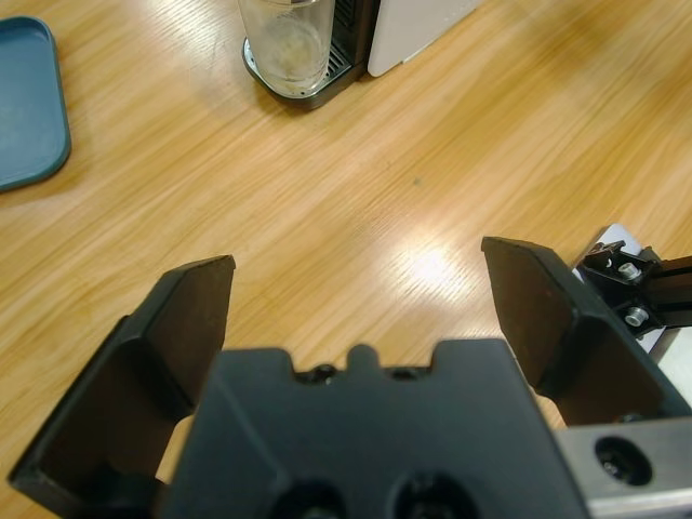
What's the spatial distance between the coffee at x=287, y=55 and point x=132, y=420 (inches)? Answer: I'd say 10.5 in.
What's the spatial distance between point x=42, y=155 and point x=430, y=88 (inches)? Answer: I'd say 14.3 in.
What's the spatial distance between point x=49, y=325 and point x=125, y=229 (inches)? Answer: I'd say 3.8 in.
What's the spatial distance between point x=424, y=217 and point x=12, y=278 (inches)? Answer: I'd say 13.9 in.
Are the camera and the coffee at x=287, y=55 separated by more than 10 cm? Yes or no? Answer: yes
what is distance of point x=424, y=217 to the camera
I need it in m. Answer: Roughly 0.309 m from the viewpoint.
